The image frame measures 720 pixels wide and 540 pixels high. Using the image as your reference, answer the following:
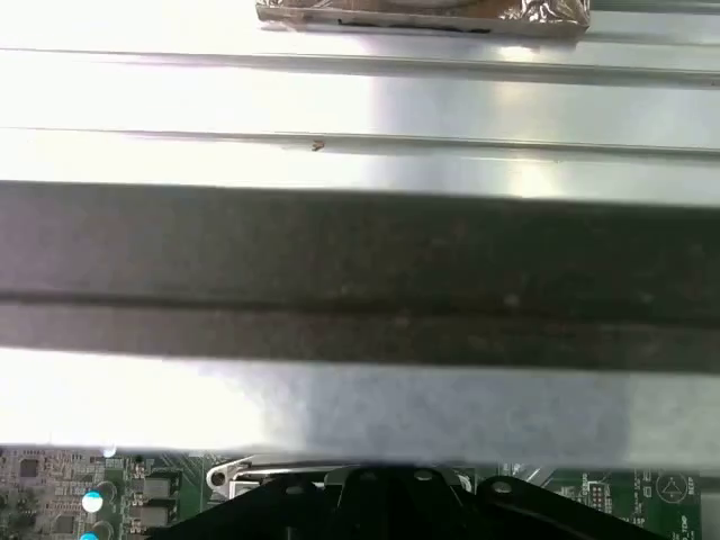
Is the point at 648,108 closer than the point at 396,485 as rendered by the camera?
No

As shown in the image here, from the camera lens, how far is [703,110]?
8.36 inches

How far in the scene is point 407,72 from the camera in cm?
21.6

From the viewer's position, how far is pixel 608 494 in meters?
0.174

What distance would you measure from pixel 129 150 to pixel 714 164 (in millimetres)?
290

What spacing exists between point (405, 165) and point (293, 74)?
0.232 feet

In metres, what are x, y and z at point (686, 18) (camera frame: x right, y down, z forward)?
(0.161, -0.126, 0.217)

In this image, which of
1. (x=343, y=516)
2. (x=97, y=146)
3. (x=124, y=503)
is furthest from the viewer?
(x=97, y=146)

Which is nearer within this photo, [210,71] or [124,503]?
[124,503]

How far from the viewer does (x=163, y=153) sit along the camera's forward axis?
22.7 centimetres

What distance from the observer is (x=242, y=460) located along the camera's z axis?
0.173 m

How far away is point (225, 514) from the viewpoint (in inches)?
4.83

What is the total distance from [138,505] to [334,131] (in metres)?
0.180

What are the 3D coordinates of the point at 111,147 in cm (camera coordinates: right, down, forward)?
(-12.9, -6.7, 23.2)

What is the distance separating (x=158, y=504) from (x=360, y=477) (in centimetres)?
8.4

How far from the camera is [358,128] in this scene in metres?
0.214

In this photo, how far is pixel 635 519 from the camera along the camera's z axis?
173 mm
